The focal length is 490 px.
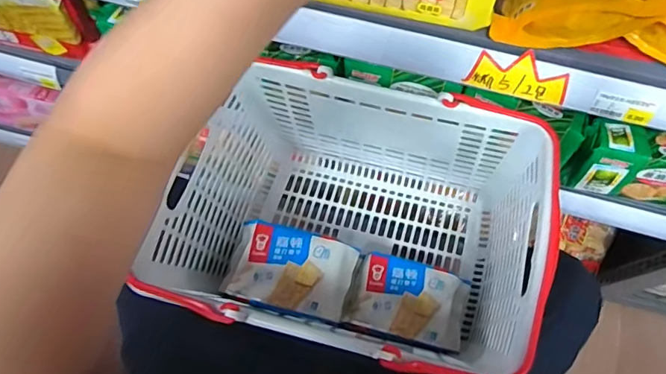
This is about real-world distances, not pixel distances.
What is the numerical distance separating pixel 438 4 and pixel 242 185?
41.3cm

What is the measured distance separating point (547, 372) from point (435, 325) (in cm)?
14.8

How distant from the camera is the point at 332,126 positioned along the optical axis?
2.336ft

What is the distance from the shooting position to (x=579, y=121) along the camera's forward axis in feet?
2.056

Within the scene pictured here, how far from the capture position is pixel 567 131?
610 millimetres

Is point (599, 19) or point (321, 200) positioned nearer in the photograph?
point (599, 19)

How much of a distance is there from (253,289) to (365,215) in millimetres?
213

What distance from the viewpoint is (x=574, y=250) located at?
0.971 meters

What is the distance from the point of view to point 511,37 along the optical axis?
1.457 ft

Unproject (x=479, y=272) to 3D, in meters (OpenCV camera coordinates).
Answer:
(0.219, 0.127, 0.716)

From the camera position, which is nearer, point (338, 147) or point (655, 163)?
point (655, 163)

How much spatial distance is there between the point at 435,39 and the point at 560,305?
0.372 m

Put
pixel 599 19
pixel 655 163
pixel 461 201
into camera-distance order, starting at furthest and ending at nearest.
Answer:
1. pixel 461 201
2. pixel 655 163
3. pixel 599 19

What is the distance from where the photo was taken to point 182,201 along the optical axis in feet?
2.059

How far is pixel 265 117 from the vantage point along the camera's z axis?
738 millimetres

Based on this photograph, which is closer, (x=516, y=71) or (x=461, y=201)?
(x=516, y=71)

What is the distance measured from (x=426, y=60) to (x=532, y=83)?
112 millimetres

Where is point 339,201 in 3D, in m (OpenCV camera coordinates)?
(0.012, 0.022, 0.792)

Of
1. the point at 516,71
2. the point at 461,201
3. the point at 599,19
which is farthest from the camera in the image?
the point at 461,201

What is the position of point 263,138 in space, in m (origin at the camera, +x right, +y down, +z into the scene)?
(-0.103, -0.075, 0.757)

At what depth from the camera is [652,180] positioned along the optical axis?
61.8 cm

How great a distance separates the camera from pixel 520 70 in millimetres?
465

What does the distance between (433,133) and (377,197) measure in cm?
17.7
